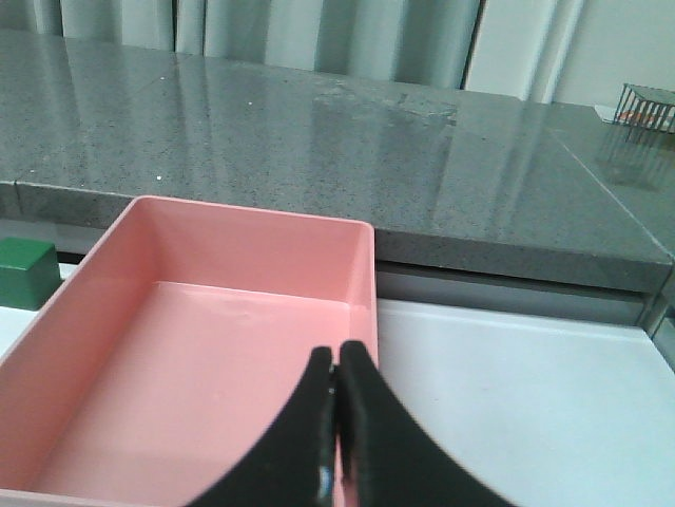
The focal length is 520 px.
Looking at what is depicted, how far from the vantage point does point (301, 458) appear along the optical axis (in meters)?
0.071

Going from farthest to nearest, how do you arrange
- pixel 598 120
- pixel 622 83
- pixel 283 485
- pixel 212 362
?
1. pixel 622 83
2. pixel 598 120
3. pixel 212 362
4. pixel 283 485

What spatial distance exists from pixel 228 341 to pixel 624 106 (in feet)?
3.160

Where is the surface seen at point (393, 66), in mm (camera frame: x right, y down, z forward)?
(127, -370, 1103)

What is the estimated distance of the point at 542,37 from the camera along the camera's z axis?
3.481ft

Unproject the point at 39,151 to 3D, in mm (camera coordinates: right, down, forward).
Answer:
(-336, -102, 599)

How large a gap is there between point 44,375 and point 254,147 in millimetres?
410

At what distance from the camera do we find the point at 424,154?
764 millimetres

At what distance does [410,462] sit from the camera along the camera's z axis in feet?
0.230

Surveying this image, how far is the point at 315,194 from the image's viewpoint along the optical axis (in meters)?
0.601

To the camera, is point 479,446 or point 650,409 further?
point 650,409

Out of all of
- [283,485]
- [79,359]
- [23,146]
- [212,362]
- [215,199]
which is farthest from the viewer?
[23,146]

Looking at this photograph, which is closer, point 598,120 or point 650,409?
point 650,409

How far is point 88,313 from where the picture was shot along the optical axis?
0.429 m

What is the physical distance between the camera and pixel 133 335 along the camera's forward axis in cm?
49.4

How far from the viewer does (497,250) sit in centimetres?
56.2

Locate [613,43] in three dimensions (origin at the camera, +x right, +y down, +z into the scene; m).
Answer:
(0.579, -0.409, 1.087)

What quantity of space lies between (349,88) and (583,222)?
0.561 m

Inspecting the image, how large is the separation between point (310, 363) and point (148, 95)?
81.4cm

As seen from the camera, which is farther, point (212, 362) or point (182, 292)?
point (182, 292)

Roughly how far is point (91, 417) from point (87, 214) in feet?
0.742

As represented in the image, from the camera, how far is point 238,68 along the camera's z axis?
1.046 meters

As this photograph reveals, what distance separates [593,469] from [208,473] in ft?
1.030
